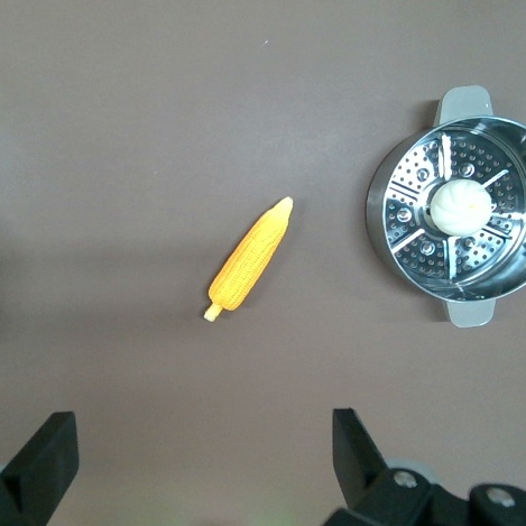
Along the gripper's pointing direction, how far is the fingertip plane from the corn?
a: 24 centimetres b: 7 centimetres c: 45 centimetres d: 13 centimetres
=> c
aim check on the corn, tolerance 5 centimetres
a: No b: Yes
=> b
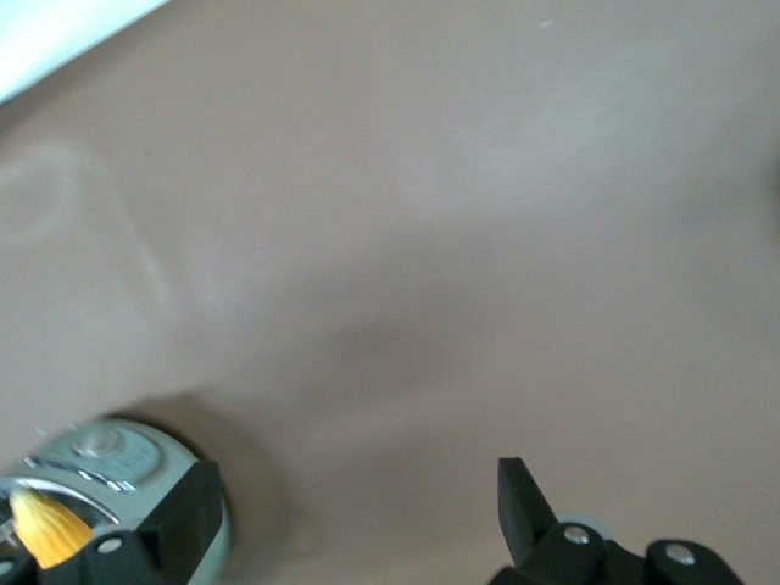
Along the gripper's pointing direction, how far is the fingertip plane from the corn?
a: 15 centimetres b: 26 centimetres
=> b
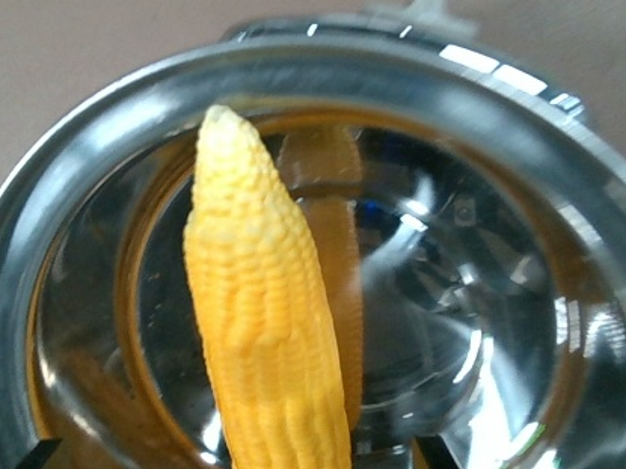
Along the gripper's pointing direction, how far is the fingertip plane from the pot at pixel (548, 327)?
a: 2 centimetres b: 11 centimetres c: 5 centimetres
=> c
